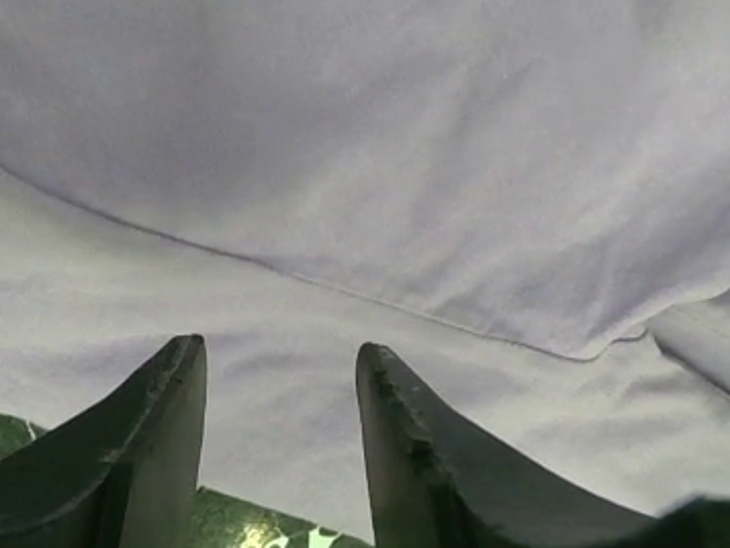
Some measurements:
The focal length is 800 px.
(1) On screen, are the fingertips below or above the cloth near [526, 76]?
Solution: Below
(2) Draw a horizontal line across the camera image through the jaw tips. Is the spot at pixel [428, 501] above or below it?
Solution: Below
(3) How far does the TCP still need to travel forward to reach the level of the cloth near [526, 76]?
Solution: Approximately 8.2 centimetres
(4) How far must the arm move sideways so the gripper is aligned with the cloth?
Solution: Right: 6.0 centimetres
